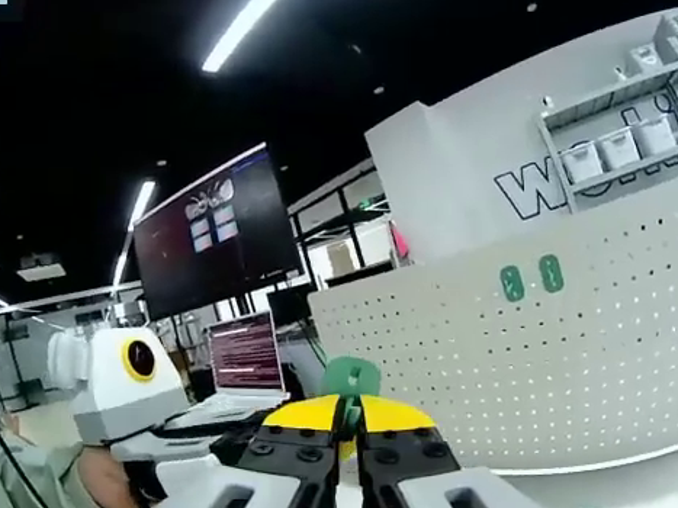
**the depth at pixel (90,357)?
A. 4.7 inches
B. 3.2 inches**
A

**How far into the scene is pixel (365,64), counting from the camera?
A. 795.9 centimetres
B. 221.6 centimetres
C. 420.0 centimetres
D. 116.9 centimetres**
B

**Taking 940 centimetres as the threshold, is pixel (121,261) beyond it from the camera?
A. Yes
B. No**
B

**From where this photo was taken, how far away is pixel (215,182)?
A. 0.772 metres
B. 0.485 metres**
A

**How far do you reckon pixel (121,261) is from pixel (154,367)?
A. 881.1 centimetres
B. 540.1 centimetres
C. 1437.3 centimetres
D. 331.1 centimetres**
B

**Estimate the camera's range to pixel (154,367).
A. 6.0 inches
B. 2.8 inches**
A

